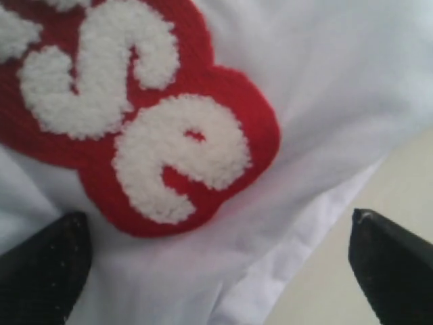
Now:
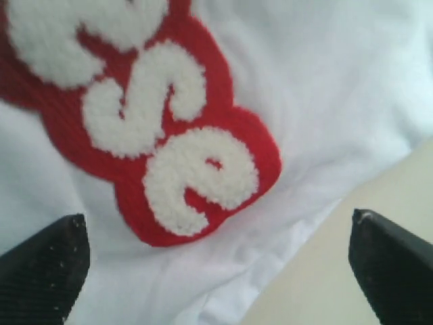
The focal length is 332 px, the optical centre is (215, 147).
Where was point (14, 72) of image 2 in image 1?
out of view
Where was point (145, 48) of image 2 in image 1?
moved
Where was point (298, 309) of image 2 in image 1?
out of view
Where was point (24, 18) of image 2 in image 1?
out of view
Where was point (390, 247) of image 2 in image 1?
on the gripper
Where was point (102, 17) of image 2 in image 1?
out of view
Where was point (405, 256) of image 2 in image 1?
on the gripper
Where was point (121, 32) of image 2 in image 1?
out of view
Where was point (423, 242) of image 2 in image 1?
on the gripper
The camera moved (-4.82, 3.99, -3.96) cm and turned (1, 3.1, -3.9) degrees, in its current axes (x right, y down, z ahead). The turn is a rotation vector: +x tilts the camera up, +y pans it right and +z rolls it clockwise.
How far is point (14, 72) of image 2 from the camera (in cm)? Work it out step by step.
In image 1: out of view, so can't triangulate
Depth by eye ≈ 8.9 cm
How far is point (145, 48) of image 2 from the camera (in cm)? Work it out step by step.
In image 1: it moved, so can't triangulate
Depth by eye ≈ 10.7 cm
